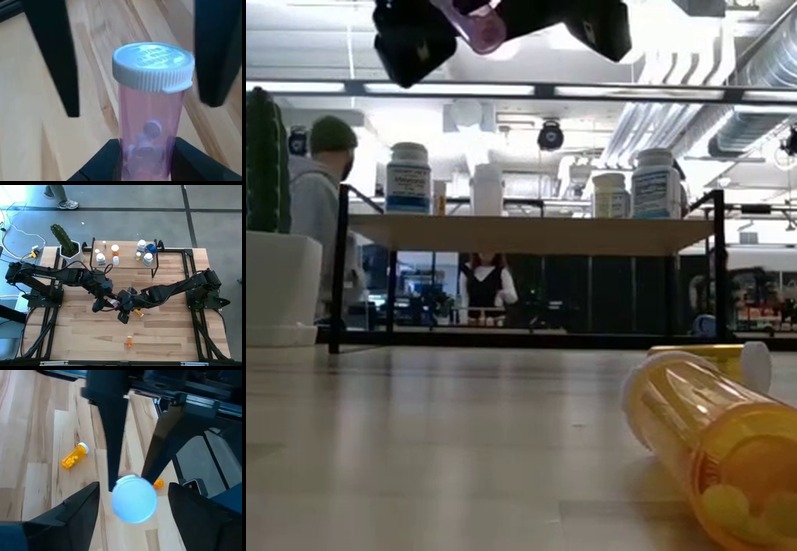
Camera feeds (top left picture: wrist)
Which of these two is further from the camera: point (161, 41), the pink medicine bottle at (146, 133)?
point (161, 41)
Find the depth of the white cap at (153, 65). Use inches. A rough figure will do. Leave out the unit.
3
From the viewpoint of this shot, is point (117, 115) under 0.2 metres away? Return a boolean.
False
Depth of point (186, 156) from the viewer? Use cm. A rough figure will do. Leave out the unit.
8
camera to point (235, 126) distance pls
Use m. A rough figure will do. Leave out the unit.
0.29
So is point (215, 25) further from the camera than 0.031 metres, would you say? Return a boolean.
True
